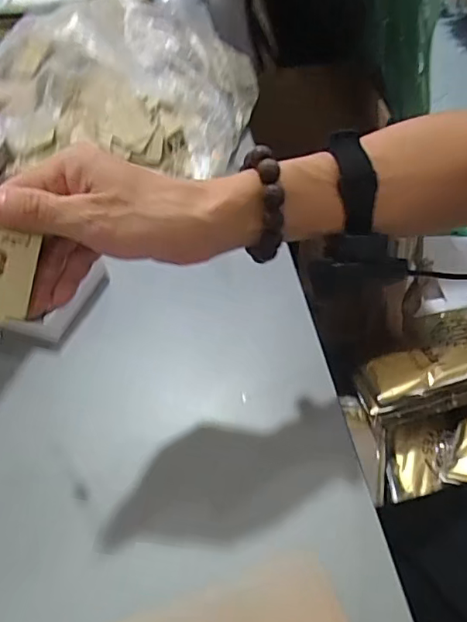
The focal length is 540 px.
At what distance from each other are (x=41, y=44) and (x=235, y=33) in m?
0.499

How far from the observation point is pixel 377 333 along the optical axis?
107.1cm

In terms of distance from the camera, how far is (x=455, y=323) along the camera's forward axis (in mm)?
1048

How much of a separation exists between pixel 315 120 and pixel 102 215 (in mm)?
963

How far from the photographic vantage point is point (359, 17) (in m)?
0.989

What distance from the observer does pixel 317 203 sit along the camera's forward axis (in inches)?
13.56

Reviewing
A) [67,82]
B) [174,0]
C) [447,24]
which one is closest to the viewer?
[67,82]

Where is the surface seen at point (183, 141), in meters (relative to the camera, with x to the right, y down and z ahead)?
(-0.055, -0.197, 0.666)

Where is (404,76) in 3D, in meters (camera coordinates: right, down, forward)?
(0.359, -0.482, 1.119)

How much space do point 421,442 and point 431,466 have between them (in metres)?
0.060

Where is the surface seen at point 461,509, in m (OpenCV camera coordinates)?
(0.216, 0.188, 0.472)

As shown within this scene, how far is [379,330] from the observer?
1.070 m

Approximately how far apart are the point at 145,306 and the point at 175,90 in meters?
0.260

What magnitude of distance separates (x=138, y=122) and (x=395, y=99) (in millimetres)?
697

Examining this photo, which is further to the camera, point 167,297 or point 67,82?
point 67,82

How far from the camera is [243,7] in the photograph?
39.94 inches

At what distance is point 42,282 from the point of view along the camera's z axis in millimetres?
358

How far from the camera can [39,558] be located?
0.409 meters

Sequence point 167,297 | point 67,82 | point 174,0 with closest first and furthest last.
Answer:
point 167,297 < point 67,82 < point 174,0

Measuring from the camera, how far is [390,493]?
37.84 inches

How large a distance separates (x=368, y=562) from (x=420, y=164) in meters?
0.281

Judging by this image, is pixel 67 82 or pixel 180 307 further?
pixel 67 82
